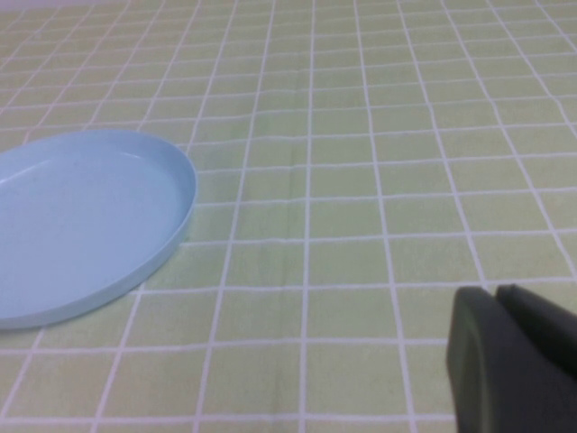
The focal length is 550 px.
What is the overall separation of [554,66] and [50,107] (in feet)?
1.63

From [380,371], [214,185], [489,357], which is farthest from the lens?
[214,185]

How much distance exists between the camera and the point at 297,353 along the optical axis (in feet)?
0.97

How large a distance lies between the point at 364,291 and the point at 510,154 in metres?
0.18

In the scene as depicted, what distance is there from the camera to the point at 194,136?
1.606ft

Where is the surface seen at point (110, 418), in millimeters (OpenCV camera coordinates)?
(-88, 95, 277)

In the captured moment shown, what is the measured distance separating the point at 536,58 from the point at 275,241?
14.13 inches

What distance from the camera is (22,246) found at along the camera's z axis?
38.7cm

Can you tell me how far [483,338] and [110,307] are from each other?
0.28 metres

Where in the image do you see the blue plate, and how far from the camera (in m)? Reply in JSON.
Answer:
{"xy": [81, 216], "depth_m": 0.407}

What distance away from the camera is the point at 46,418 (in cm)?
28.0

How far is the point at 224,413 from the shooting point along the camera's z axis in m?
0.27

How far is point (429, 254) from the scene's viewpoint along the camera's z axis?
0.35 meters

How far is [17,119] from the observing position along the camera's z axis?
542mm

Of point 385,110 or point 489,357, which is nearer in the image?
point 489,357

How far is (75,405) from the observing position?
28.4 centimetres

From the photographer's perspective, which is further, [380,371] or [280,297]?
[280,297]

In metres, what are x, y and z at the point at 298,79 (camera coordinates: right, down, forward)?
(0.012, -0.152, 0.560)
